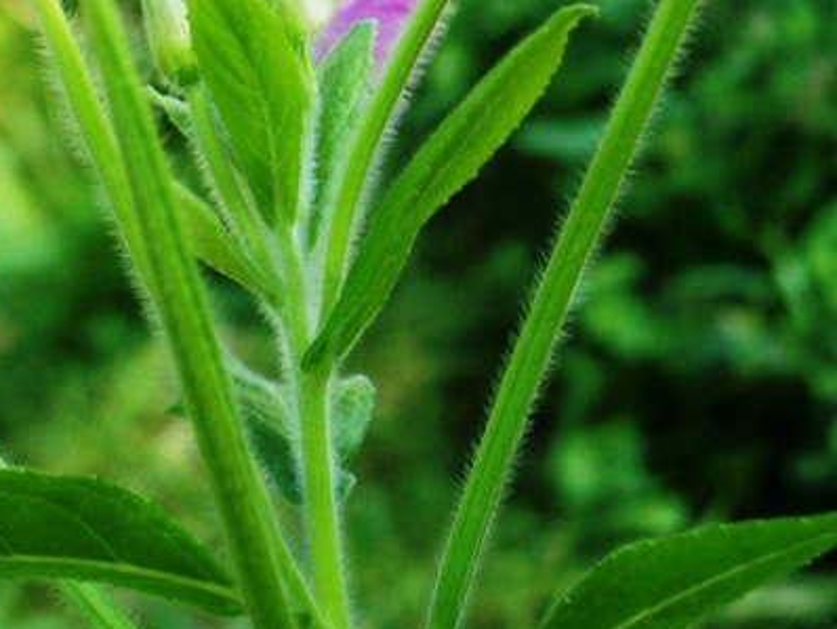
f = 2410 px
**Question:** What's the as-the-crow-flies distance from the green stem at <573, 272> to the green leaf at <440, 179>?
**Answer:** 0.013 m

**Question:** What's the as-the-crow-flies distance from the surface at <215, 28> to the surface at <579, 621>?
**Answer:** 0.050 m

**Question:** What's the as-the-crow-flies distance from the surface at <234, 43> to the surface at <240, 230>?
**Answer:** 0.018 m

